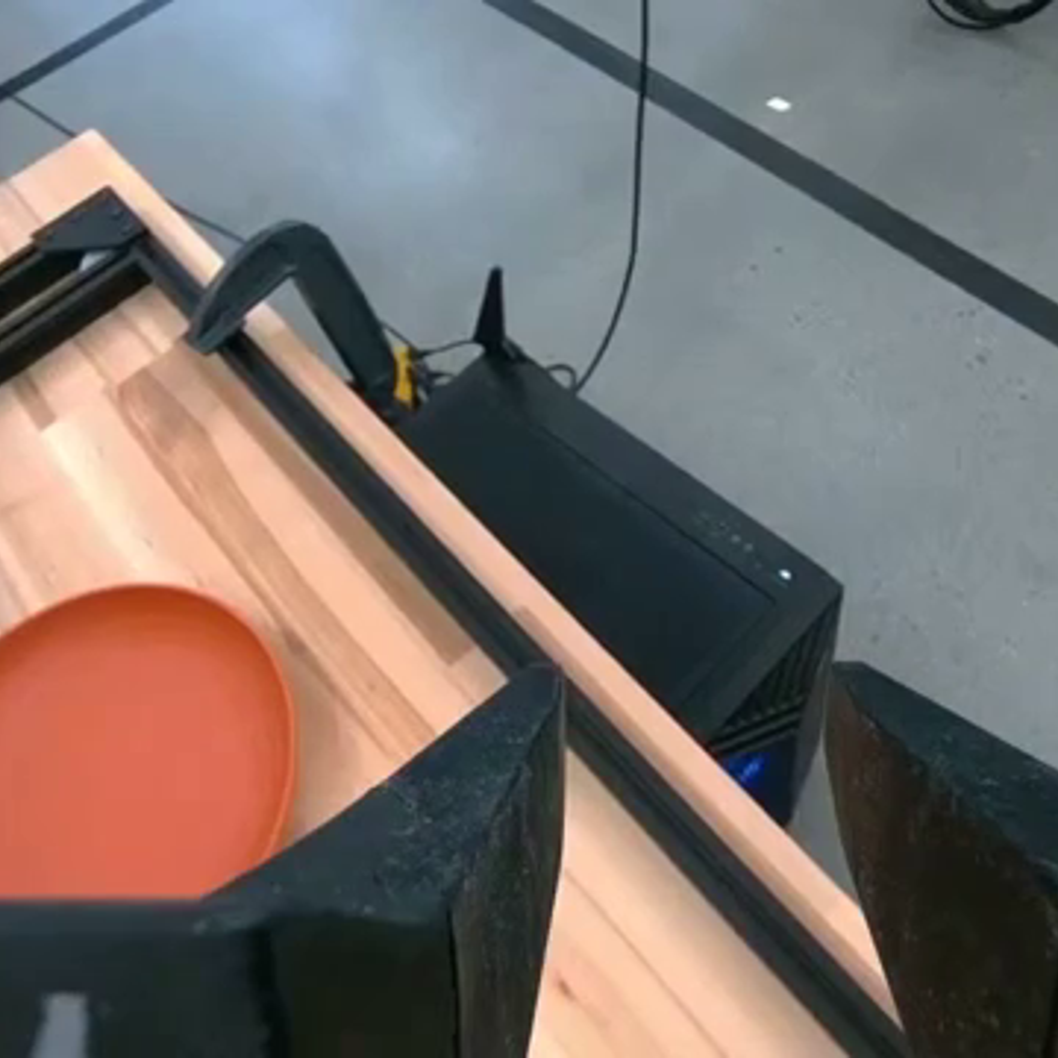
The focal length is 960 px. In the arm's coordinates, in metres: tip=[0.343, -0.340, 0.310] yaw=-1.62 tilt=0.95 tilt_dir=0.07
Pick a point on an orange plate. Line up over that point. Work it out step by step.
Orange plate: at (89, 780)
Going straight down, the gripper lands at: (771, 1015)
Gap right in the picture ~ -0.302 m
Gap up in the picture ~ 0.098 m
Picture right, in the arm's axes = (cos(yaw), sin(yaw)) = (cos(-1.62), sin(-1.62)) = (-0.049, -0.999)
Picture up, in the arm's axes = (-sin(yaw), cos(yaw)) = (0.999, -0.049)
Move = gap right * picture right + gap up * picture up = -0.302 * (-0.049, -0.999) + 0.098 * (0.999, -0.049) = (0.113, 0.297) m
Goal = tip + move = (0.343, -0.340) + (0.113, 0.297) = (0.456, -0.043) m
Length of the move = sqrt(0.113**2 + 0.297**2) = 0.318 m
Already lined up (within 0.02 m)? 0.318 >= 0.02, so no
